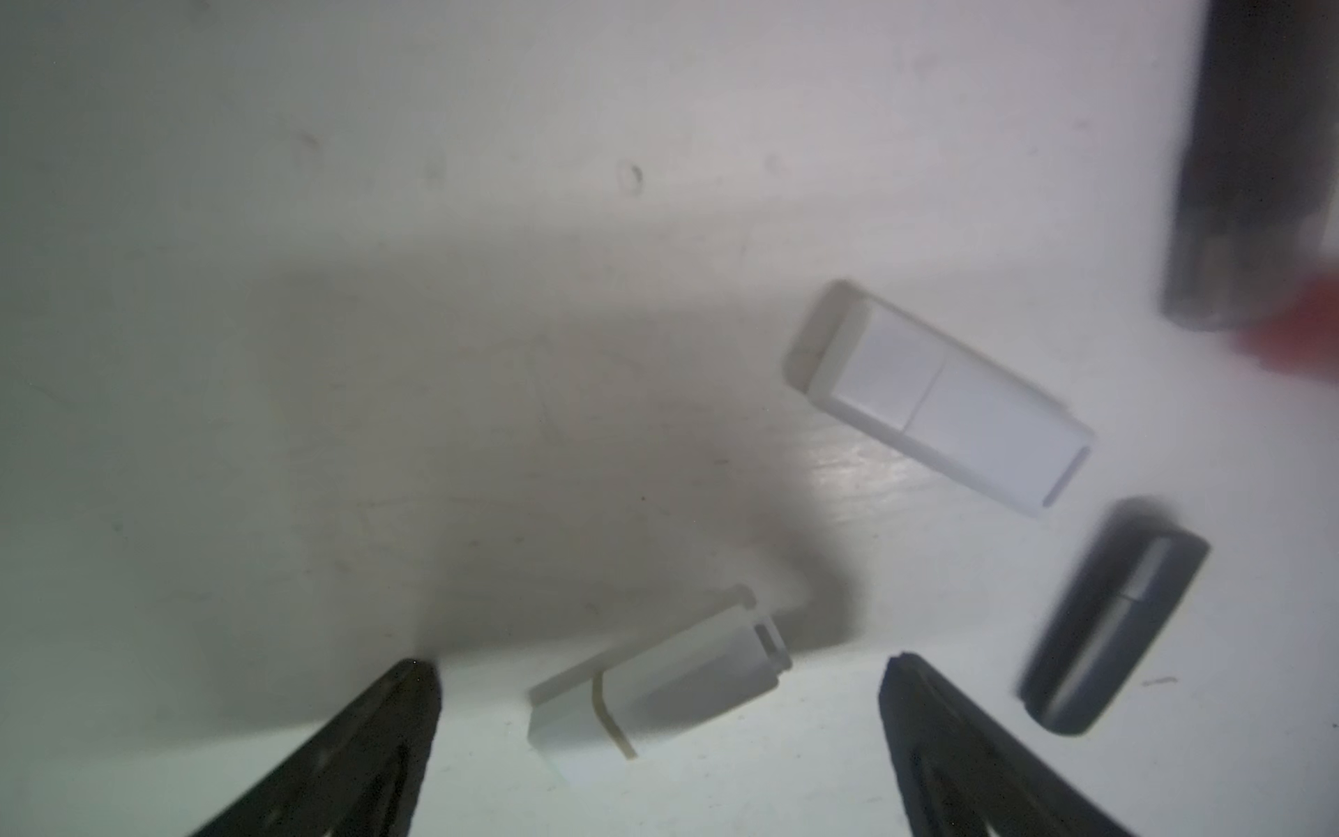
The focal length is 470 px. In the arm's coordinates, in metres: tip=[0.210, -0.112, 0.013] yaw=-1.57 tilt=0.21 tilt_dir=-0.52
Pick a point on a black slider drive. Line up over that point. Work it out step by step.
Black slider drive: pixel (1146, 556)
Where the gripper would land: (662, 653)
Gap right in the picture ≈ 0.100 m
Gap up in the picture ≈ 0.021 m
Picture right, in the arm's axes = (cos(yaw), sin(yaw)) = (cos(-1.57), sin(-1.57)) = (0.001, -1.000)
Picture up, in the arm's axes = (-sin(yaw), cos(yaw)) = (1.000, 0.001)
Move = gap right * picture right + gap up * picture up = 0.100 * (0.001, -1.000) + 0.021 * (1.000, 0.001) = (0.021, -0.100) m
Target = tip + move = (0.210, -0.112) + (0.021, -0.100) = (0.231, -0.212) m
Distance to move = sqrt(0.021^2 + (-0.100)^2) = 0.102 m
Lined up already (within 0.02 m)? 0.102 >= 0.02, so no
